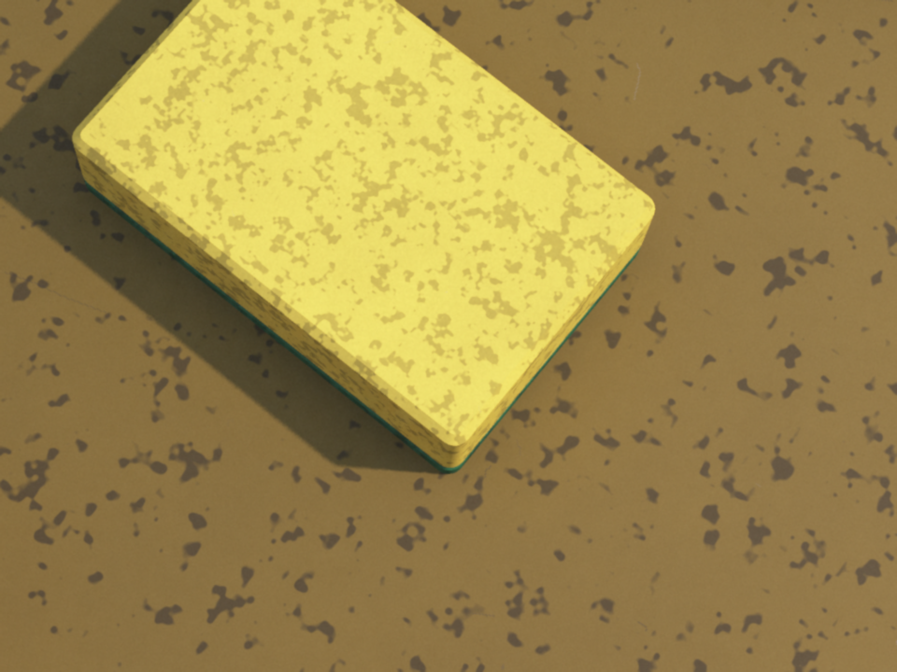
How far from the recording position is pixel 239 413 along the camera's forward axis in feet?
1.88

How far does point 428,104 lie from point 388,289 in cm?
4.4

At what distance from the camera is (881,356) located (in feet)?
1.92

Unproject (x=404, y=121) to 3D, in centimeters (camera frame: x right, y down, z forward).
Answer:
(-1.0, -4.8, 55.9)

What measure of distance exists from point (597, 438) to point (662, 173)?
0.07 metres

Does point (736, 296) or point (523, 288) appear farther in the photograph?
point (736, 296)

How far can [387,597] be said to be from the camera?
0.56m

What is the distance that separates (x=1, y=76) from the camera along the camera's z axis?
592 millimetres

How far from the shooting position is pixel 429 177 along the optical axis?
1.823 ft

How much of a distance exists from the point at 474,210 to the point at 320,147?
37 mm

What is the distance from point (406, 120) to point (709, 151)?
3.15 inches

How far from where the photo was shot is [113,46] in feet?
1.95

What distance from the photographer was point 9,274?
0.58 metres

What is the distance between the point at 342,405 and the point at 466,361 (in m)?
0.04

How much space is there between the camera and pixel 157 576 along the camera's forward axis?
56.3cm

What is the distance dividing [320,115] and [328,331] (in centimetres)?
5.0

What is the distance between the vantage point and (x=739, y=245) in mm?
590

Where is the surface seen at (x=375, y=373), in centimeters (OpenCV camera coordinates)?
(-1.6, 0.8, 54.4)

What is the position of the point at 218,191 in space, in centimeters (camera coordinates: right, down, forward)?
(-5.1, -3.2, 55.3)
